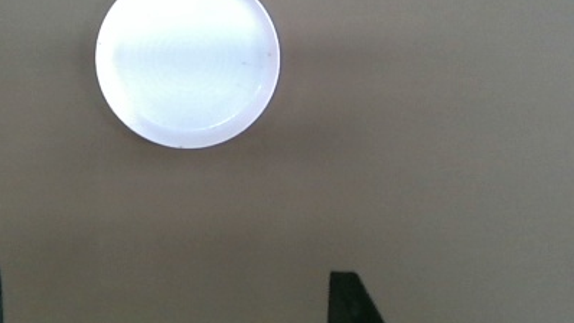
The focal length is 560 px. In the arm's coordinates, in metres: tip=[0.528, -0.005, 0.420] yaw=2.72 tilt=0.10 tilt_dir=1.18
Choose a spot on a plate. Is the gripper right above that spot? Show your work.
Plate: pixel (186, 43)
Spot straight below the gripper: (192, 53)
Gap right in the image ≈ -0.005 m
Gap up in the image ≈ 0.010 m
Image right, in the arm's axes = (cos(yaw), sin(yaw)) = (cos(2.72), sin(2.72)) = (-0.912, 0.409)
Image up, in the arm's axes = (-sin(yaw), cos(yaw)) = (-0.409, -0.912)
Move = gap right · image right + gap up · image up = -0.005 · (-0.912, 0.409) + 0.010 · (-0.409, -0.912) = (0.000, -0.011) m
Target = tip + move = (0.528, -0.005) + (0.000, -0.011) = (0.528, -0.016) m
Length of the move = √(0.000² + (-0.011)²) = 0.011 m
Lined up (within 0.02 m)? 0.011 < 0.02, so yes
